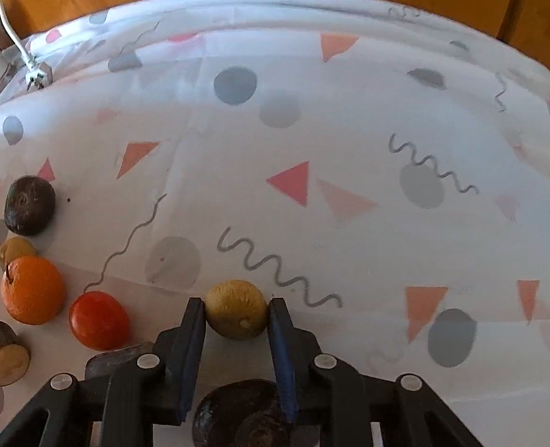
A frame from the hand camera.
### Say the depth of the surface at (51, 170). Reply in plain English.
17.0 cm.

### Which is nearer to us in this shot, the surface at (166, 299) or the surface at (4, 99)? Reply in plain English.
That would be the surface at (166, 299).

### What depth would a depth sensor at the camera report for the surface at (151, 287)? Reply in plain English.
Approximately 13.5 cm.

### I need to know which of the surface at (325, 96) and the surface at (356, 211) is farther from the camera. Reply in plain English.
I'd go with the surface at (325, 96).

### How far from the surface at (287, 279) is the surface at (151, 287)? Reply in plain English.
Around 6.8 cm.

### How far does the surface at (287, 279) lie from the point of view of this shot? Reply in plain English.
Depth: 13.7 cm.

### Report the point-to-point distance between the surface at (325, 96) and the surface at (51, 170). Reply in plain English.
Roughly 20.9 cm in a straight line.

